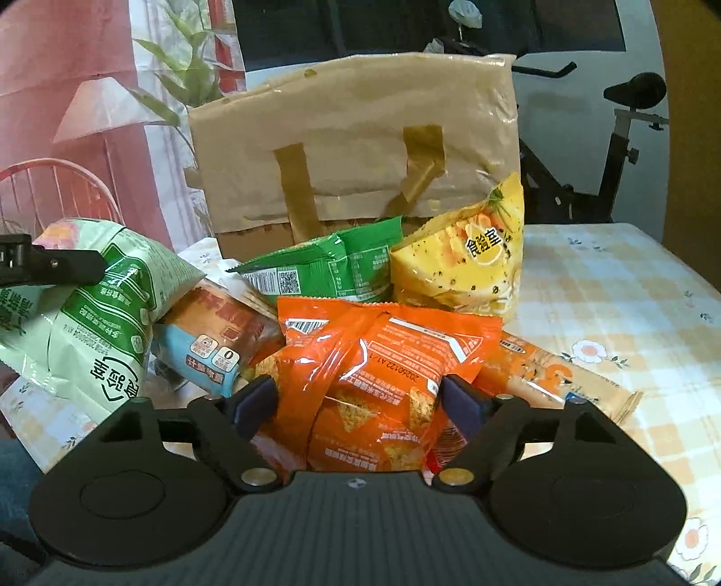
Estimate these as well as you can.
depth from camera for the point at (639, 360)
Roughly 18.5 cm from the viewpoint.
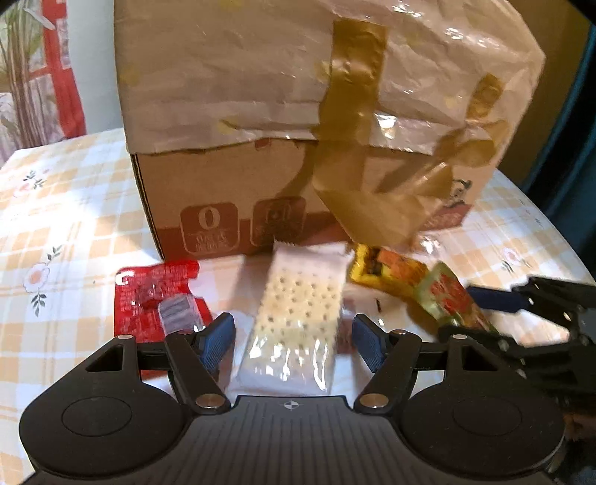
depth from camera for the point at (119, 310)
Roughly 15.5 cm from the viewpoint.
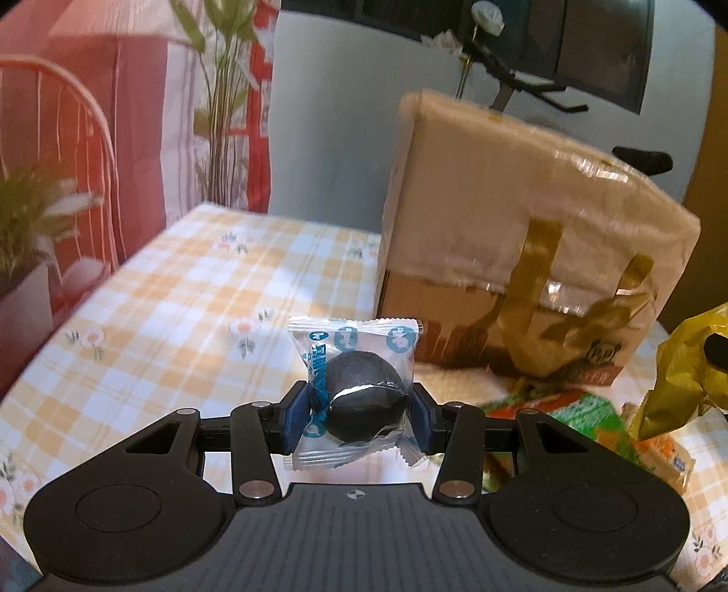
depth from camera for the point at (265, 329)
Roughly 31.9 cm from the viewpoint.
